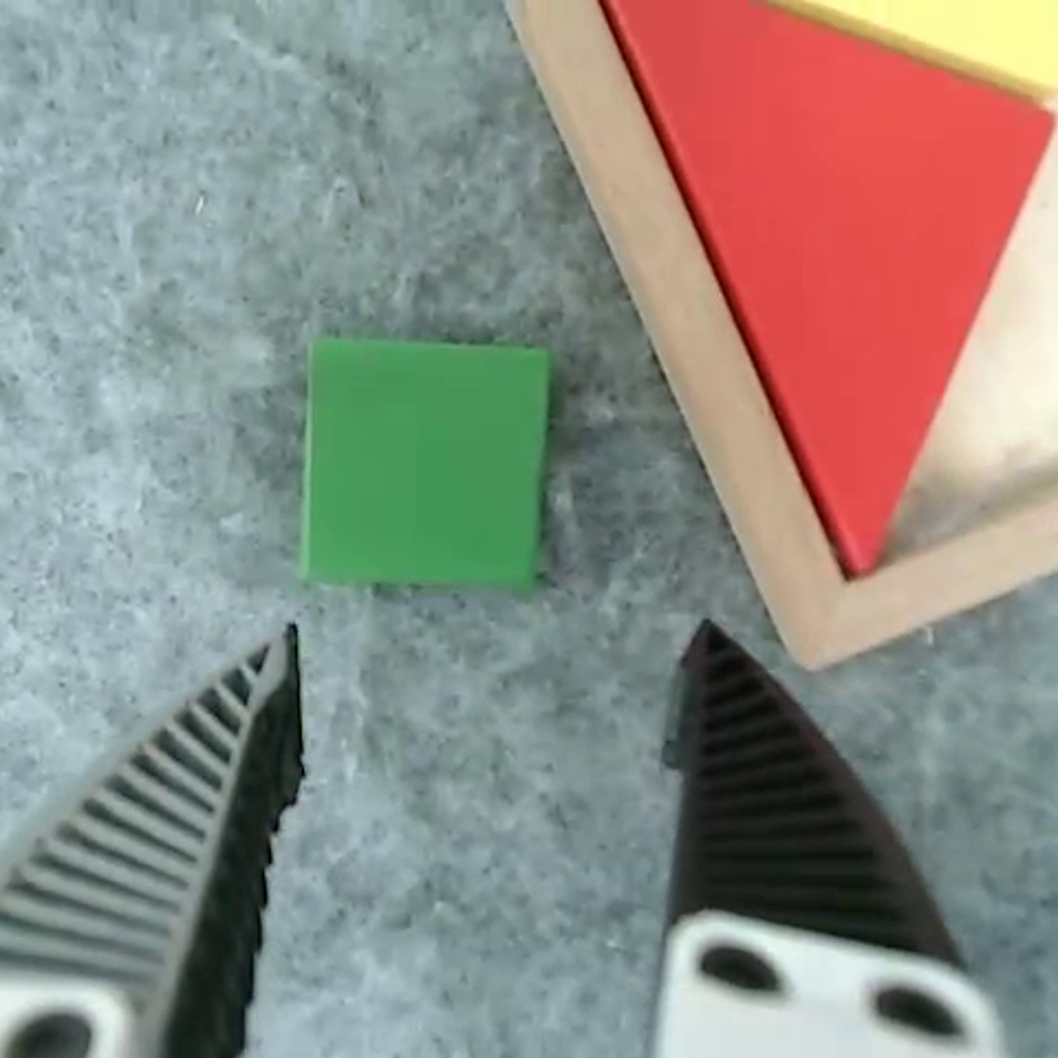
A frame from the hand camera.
Side to side, the width of the green square at (426, 463) is about 32 mm.
